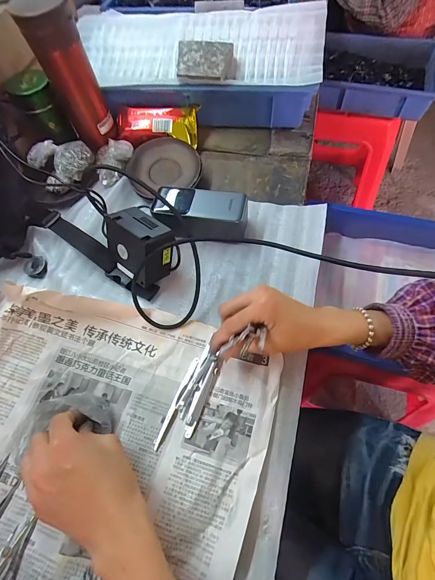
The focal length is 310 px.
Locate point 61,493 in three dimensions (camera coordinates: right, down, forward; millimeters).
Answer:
(-119, 155, 233)

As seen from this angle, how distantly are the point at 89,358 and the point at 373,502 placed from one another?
14.55 inches

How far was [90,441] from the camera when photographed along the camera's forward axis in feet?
0.828

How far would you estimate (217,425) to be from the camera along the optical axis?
1.048 feet

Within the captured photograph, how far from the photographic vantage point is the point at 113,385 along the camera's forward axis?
34.4 centimetres

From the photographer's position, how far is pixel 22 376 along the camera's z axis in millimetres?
348

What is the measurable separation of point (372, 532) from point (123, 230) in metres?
0.443

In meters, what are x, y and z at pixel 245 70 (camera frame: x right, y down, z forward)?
(0.046, -0.356, 0.497)

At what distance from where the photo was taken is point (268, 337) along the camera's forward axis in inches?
11.90

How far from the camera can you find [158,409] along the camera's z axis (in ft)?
1.087

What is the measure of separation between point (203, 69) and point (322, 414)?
0.558m

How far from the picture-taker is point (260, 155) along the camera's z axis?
1.688ft

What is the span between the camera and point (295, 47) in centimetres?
47.7

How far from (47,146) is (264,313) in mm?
423

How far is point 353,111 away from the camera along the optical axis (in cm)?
79.8

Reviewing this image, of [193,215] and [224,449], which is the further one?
[193,215]

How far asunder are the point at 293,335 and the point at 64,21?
476 millimetres

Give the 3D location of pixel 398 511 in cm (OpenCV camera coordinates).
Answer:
(19.9, 24.3, 33.6)

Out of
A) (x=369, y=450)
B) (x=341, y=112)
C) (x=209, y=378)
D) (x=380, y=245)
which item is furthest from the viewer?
(x=341, y=112)

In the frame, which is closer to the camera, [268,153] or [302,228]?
[302,228]

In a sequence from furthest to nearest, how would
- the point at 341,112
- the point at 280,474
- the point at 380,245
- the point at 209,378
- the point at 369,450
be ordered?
the point at 341,112, the point at 380,245, the point at 369,450, the point at 209,378, the point at 280,474

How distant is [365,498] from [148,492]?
255 mm

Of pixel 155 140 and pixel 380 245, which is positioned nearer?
pixel 155 140
